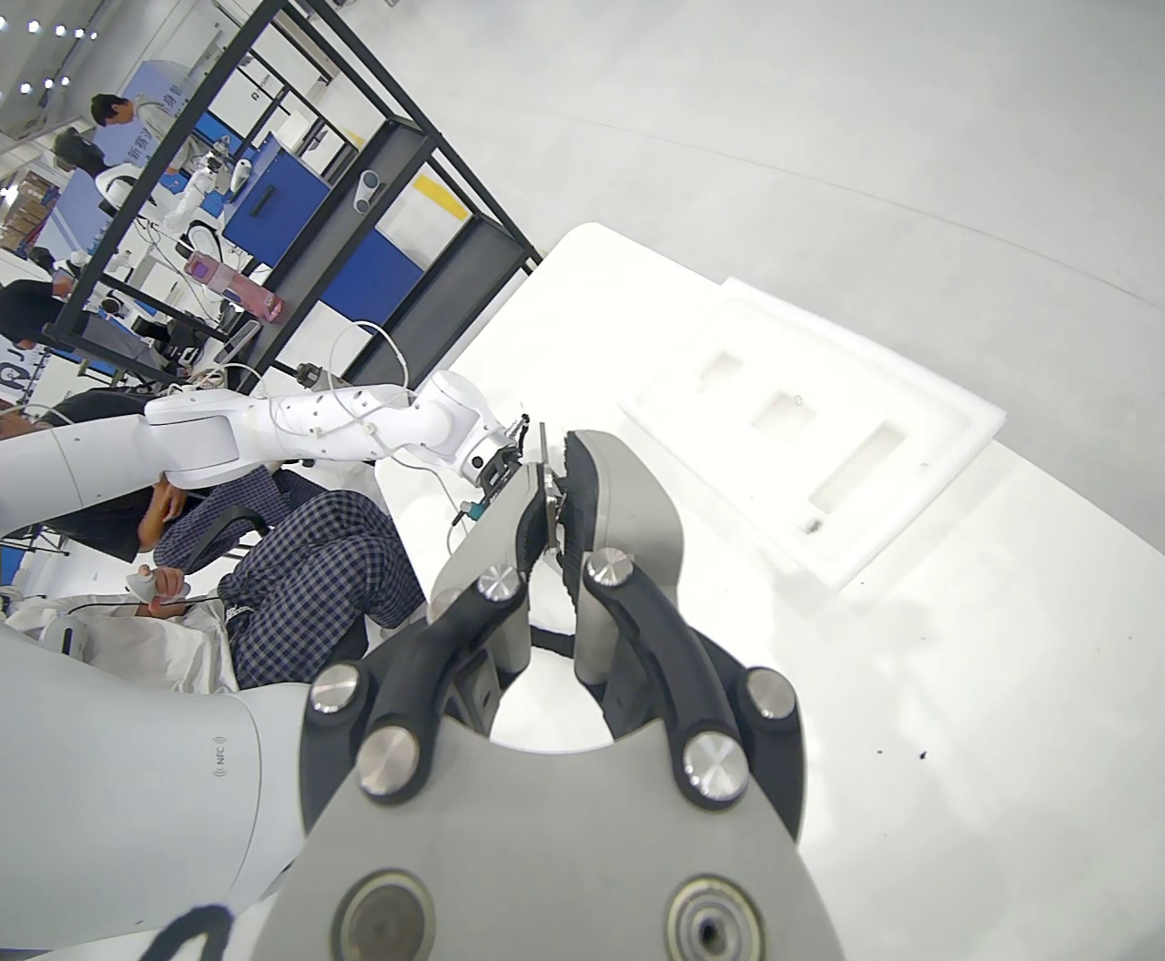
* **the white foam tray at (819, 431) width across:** 206 millimetres.
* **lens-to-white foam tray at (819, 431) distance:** 410 millimetres.
